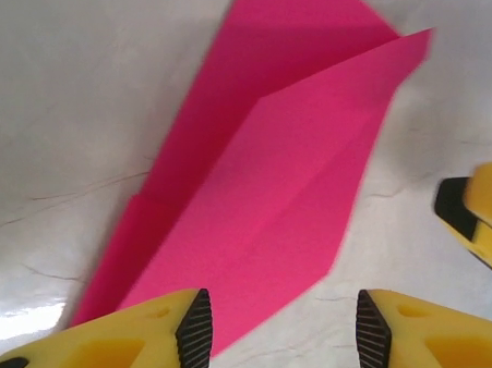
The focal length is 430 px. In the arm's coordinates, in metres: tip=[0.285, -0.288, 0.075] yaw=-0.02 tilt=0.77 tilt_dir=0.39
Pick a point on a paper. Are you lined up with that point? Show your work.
Paper: at (240, 209)
Where the gripper would land, going straight down: (168, 244)
Error right in the image ≈ 0.025 m
Error up in the image ≈ 0.006 m
Image right, in the arm's axes = (cos(yaw), sin(yaw)) = (cos(-0.02), sin(-0.02)) = (1.000, -0.020)
Image up, in the arm's axes = (-sin(yaw), cos(yaw)) = (0.020, 1.000)
Move = error right × image right + error up × image up = 0.025 × (1.000, -0.020) + 0.006 × (0.020, 1.000) = (0.025, 0.005) m
Goal = tip + move = (0.285, -0.288) + (0.025, 0.005) = (0.310, -0.283) m
Length of the move = √(0.025² + 0.005²) = 0.025 m
Lined up (within 0.02 m)? 0.025 ≥ 0.02, so no
